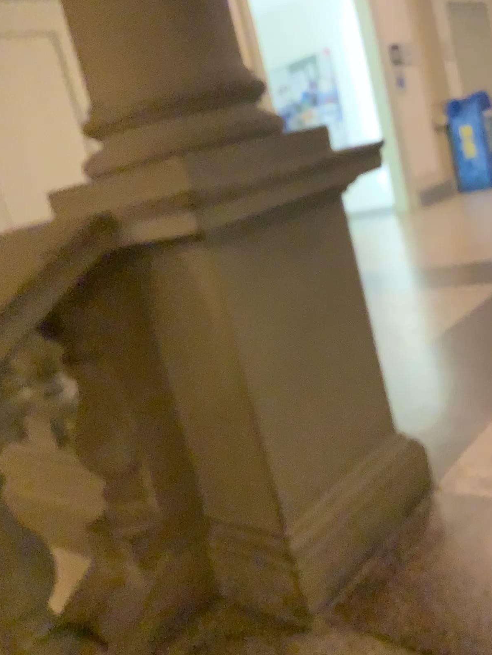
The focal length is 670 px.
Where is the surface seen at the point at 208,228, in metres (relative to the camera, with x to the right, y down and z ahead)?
(-0.07, -0.18, 1.20)

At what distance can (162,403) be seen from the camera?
1486mm

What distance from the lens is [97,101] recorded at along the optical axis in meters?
1.38

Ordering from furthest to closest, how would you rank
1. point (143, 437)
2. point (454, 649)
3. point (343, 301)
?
point (343, 301)
point (143, 437)
point (454, 649)

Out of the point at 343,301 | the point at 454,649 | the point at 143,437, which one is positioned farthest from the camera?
the point at 343,301

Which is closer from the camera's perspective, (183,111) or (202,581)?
(183,111)

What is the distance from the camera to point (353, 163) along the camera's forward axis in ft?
4.73

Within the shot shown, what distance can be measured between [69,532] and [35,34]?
10.9ft

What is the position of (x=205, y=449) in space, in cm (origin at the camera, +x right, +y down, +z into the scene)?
(-9, 27, 149)

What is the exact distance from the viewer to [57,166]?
423 cm

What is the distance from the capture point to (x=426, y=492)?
1.76 m

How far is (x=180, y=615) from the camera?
1482 mm

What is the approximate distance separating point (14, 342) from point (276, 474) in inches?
22.9

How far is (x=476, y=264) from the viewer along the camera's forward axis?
404 cm

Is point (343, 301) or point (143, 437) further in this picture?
point (343, 301)

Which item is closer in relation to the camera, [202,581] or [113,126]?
[113,126]

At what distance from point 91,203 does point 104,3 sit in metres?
0.41

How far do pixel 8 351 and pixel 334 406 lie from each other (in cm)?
73

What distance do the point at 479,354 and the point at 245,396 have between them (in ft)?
5.01

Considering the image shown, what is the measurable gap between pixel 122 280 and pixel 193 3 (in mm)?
580

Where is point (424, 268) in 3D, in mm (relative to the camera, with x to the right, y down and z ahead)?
(1140, -382, 4277)

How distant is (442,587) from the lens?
4.51ft

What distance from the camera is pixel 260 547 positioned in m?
1.44
